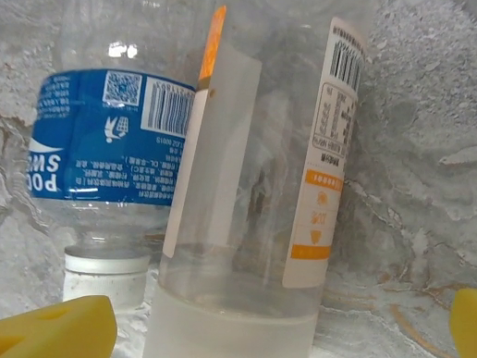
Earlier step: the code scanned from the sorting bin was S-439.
Prompt: left or right to line up w/ the blue bottle at (111, 136)? Tell me briefly.
Response: Pretty sure it's left.

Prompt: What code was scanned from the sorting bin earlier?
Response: S-439

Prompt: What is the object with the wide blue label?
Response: A clear plastic drink bottle

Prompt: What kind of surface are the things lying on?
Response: A grey, marble-patterned surface

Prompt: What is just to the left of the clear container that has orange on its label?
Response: A bottle with a blue label is just to its left.

